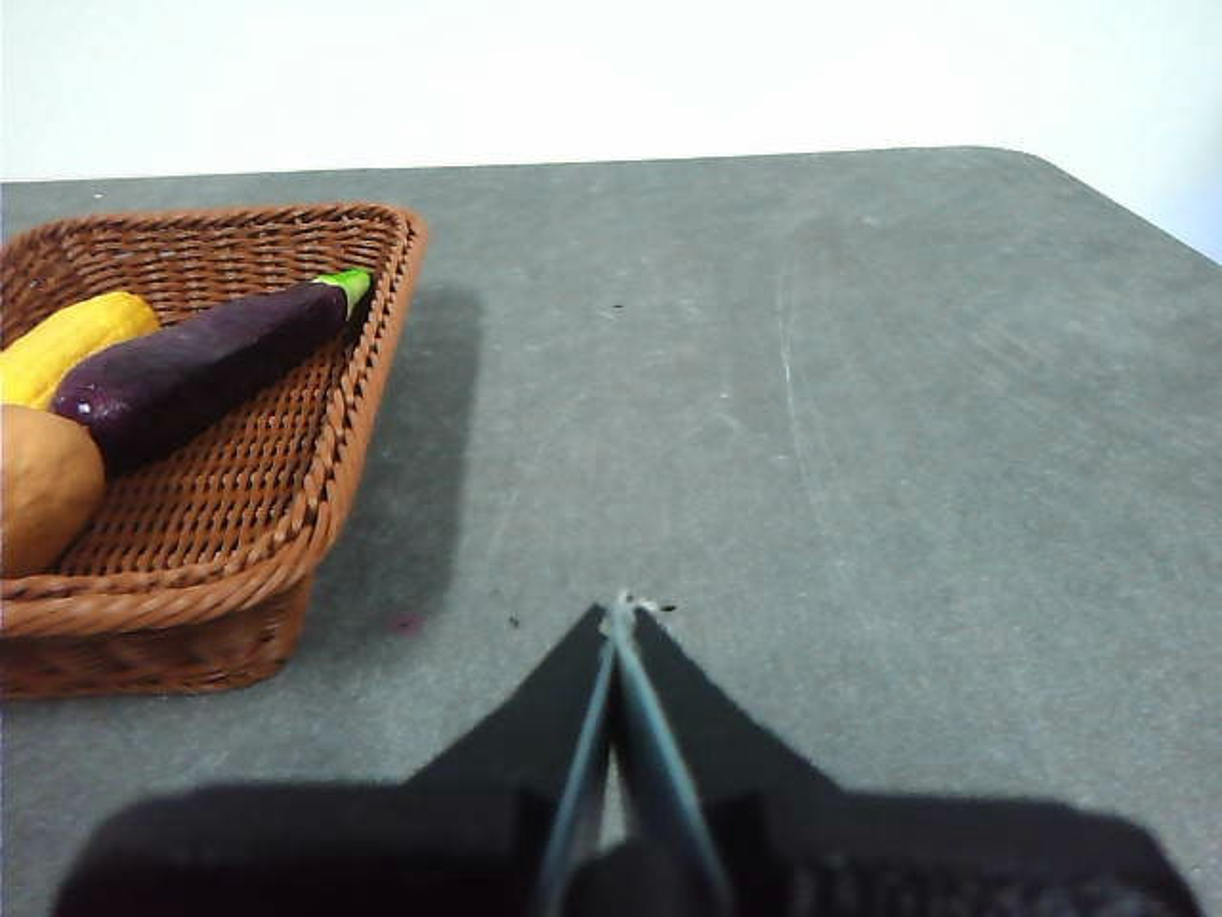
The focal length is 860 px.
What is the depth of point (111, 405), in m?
0.304
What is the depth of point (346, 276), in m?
0.427
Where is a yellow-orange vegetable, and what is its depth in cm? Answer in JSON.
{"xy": [67, 344], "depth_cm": 34.4}
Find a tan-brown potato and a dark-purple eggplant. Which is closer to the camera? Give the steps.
Tan-brown potato: at (39, 488), depth ~ 26.0 cm
Dark-purple eggplant: at (201, 373), depth ~ 33.7 cm
Compare the depths: 26.0 < 33.7
Closer: tan-brown potato
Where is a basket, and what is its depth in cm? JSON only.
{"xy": [289, 518], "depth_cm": 23.4}
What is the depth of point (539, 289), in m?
0.506
